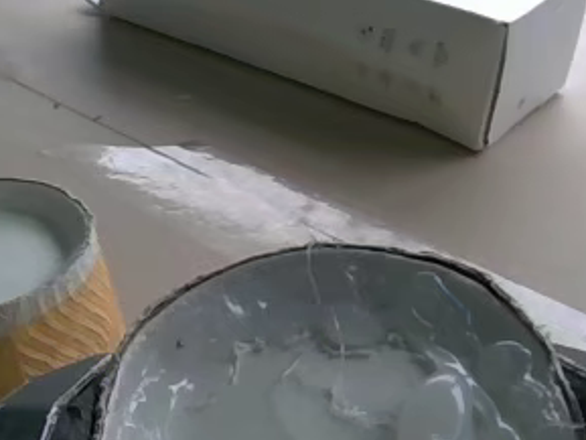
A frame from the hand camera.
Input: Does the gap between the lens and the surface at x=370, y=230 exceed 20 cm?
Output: Yes.
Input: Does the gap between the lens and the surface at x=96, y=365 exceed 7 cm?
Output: Yes.
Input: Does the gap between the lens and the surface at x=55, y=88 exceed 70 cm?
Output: No.
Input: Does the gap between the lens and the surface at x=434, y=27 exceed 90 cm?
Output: No.
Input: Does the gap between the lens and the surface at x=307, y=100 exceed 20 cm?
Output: Yes.
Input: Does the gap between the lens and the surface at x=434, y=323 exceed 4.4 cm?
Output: Yes.
